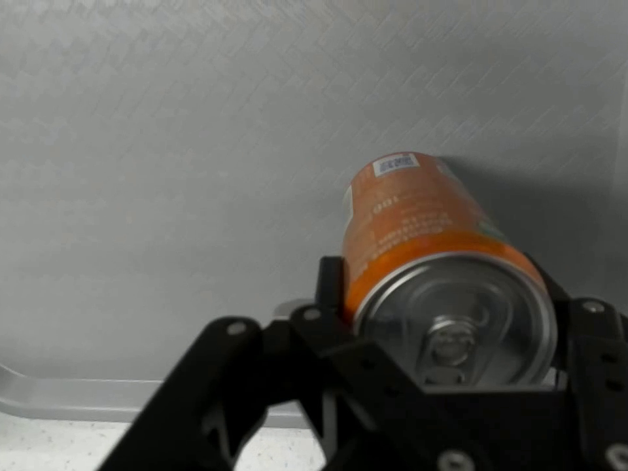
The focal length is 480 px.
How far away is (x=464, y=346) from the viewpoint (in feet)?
0.441

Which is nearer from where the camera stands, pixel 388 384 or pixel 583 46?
pixel 388 384

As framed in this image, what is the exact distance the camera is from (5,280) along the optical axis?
0.298 m

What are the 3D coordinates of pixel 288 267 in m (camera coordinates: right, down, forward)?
(-0.013, 0.017, 0.261)

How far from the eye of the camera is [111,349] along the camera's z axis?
0.999ft

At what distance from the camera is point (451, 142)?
22.2 cm

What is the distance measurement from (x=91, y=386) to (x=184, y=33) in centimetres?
22.7

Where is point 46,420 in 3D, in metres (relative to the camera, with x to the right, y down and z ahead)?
(-0.185, 0.129, 0.342)

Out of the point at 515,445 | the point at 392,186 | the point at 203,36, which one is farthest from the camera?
the point at 203,36

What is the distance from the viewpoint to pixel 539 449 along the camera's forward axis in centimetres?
7.8

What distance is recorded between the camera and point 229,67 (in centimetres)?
22.7

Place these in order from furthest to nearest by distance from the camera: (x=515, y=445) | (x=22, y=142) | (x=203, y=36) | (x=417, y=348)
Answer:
(x=22, y=142) > (x=203, y=36) > (x=417, y=348) > (x=515, y=445)

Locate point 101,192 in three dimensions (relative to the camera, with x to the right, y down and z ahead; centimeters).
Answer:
(-11.5, -2.3, 26.4)

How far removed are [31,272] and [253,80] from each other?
18.0 cm

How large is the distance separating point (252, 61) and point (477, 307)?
0.156 m

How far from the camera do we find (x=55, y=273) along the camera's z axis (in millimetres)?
289

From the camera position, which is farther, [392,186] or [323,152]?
[323,152]

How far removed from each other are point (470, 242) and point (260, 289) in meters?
0.164

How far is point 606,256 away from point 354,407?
0.201m

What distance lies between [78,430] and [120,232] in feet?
0.535

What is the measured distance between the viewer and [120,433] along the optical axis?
33.7 centimetres

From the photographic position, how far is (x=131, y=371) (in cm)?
30.8

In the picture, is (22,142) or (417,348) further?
(22,142)
